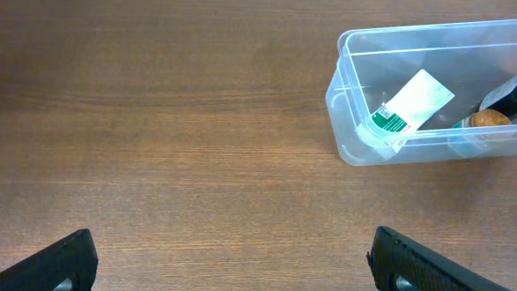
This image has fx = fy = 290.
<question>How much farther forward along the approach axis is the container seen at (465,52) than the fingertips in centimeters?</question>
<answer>29.5 centimeters</answer>
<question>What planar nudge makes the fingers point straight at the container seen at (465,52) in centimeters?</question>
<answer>right: 28.5 centimeters / up: 1.8 centimeters</answer>
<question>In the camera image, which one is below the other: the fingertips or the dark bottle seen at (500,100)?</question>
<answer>the fingertips</answer>
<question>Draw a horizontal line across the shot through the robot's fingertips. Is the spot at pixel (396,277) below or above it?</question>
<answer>below</answer>
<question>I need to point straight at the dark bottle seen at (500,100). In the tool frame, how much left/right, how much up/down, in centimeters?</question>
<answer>right: 31.8 centimeters / down: 3.2 centimeters</answer>
